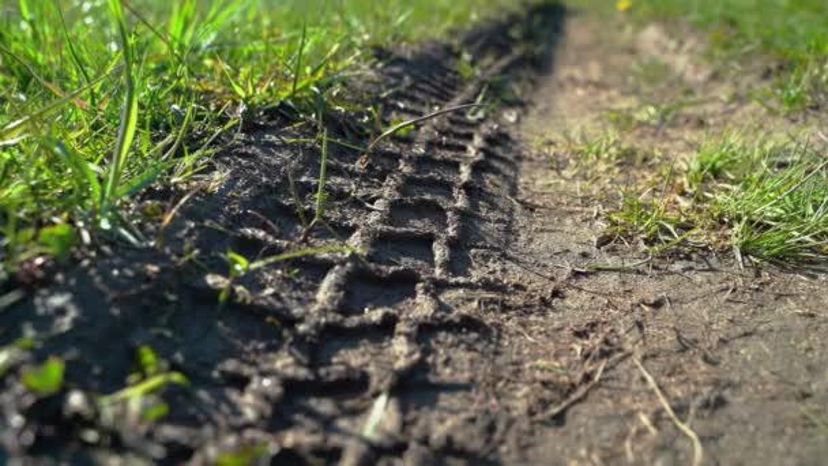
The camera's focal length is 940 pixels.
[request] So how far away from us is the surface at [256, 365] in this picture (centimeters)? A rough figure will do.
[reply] The surface at [256, 365] appears at a camera distance of 46 centimeters.
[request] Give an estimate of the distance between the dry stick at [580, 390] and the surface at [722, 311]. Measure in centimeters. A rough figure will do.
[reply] The dry stick at [580, 390] and the surface at [722, 311] are 12 centimeters apart.
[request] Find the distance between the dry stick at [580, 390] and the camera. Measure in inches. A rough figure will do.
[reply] The depth of the dry stick at [580, 390] is 19 inches.
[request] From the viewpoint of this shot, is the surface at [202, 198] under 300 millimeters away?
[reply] No
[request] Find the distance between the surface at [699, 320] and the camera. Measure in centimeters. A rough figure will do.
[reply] The depth of the surface at [699, 320] is 53 centimeters.
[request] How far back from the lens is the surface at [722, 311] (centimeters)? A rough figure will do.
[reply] Measured from the camera, the surface at [722, 311] is 54 centimeters away.
